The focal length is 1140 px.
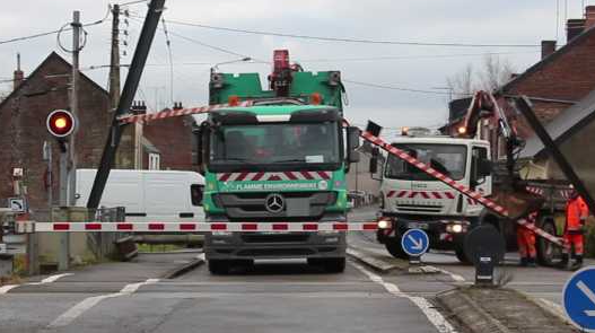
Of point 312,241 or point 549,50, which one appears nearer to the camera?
point 312,241

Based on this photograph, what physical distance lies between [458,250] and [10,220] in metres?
9.10

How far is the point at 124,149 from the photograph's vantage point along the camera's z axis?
192 ft

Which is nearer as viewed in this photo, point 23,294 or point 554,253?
point 23,294

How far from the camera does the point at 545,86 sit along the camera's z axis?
53.2m

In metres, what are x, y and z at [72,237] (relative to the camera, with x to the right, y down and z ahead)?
(-3.94, 1.25, 19.85)

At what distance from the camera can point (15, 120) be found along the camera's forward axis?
60979mm

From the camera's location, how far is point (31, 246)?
58.0 ft

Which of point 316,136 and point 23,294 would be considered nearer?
point 23,294

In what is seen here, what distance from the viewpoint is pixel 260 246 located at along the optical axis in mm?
18323

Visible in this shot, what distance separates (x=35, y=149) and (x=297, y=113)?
147ft

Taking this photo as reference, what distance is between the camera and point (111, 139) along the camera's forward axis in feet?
80.9

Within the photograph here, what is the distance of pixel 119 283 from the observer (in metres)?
16.0

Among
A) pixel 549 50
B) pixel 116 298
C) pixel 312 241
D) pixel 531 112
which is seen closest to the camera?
pixel 116 298

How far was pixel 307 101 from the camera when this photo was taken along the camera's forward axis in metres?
20.5

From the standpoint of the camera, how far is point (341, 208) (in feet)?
60.7

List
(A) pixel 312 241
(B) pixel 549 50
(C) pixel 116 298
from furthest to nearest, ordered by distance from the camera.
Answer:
(B) pixel 549 50 > (A) pixel 312 241 > (C) pixel 116 298

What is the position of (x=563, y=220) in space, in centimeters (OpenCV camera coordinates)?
(545, 111, 2332)

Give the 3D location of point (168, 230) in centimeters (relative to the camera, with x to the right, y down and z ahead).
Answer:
(-215, 107, 1888)

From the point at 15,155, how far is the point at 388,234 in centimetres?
4049

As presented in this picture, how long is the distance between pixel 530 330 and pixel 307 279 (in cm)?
837

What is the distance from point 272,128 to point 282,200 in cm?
121

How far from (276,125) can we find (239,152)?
738 millimetres
